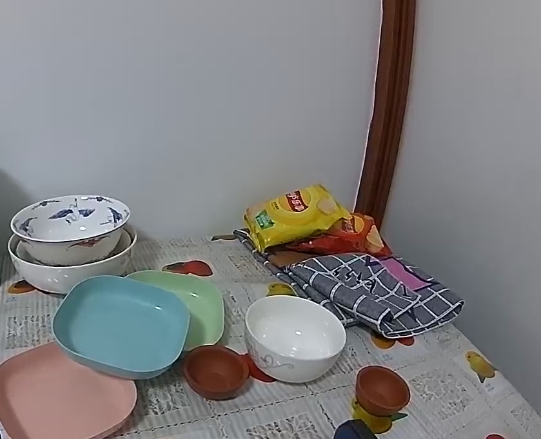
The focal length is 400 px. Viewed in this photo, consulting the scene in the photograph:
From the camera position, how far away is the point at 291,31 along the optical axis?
0.731 m

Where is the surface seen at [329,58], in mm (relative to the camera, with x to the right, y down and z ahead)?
(141, -345, 797)

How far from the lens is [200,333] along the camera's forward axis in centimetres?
48.5

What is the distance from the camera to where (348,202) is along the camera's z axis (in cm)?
97.1

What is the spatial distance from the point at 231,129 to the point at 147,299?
40.3 cm

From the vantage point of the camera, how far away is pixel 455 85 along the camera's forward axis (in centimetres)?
74.0

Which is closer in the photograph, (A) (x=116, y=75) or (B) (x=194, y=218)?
(A) (x=116, y=75)

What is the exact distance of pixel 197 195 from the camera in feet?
2.463

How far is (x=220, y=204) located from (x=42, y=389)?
1.675 feet

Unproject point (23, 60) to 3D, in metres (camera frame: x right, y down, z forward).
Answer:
(-0.356, -0.275, 0.501)

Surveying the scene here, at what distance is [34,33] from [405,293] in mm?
727

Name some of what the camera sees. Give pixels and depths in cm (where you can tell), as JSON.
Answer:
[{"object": "pink plate", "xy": [62, 410], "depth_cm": 31.9}, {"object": "green plate", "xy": [191, 300]}, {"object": "blue plate", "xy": [120, 325], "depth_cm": 40.8}, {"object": "white bowl", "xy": [295, 338], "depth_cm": 49.4}, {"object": "checked cloth", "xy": [375, 293]}]

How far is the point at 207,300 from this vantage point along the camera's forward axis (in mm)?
539

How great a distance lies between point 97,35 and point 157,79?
12.9 cm

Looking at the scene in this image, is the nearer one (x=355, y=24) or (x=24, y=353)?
(x=24, y=353)

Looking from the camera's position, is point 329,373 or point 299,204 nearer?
point 329,373

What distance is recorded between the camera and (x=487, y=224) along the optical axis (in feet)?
2.302

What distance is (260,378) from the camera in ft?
1.432
